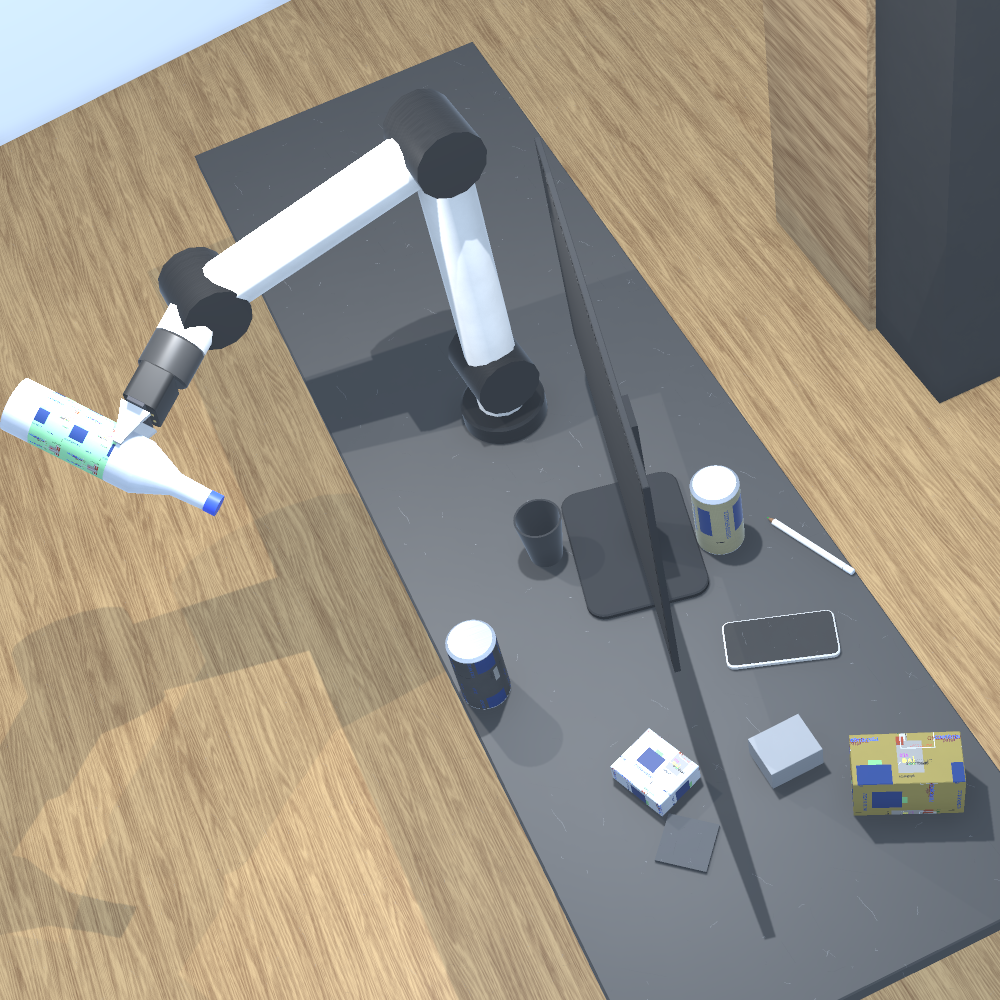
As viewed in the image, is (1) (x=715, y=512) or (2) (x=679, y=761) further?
(1) (x=715, y=512)

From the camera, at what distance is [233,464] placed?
3.546m

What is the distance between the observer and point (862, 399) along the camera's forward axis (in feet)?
11.035

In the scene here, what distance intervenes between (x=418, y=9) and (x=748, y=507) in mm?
2439

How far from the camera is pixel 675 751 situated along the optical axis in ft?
7.020

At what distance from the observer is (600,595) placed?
2327mm

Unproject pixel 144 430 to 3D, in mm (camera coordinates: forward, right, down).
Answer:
(2315, -480, -94)

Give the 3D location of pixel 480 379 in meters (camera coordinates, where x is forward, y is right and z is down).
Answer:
(2.434, -0.028, -0.171)

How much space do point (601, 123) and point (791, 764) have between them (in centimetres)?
225.7

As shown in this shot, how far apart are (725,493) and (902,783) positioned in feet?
1.497

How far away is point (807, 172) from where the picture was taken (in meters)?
3.413

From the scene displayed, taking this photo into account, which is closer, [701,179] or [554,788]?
[554,788]

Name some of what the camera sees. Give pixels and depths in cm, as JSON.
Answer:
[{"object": "bottle", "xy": [98, 447], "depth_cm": 222.6}, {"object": "block", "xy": [785, 751], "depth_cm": 210.7}]

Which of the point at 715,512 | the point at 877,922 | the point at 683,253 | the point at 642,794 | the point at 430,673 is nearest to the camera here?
the point at 877,922

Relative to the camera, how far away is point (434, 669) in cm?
315.0

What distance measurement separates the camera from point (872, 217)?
3.225 meters

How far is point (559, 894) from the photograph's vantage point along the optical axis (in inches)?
81.95

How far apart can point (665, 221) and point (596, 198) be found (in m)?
0.181
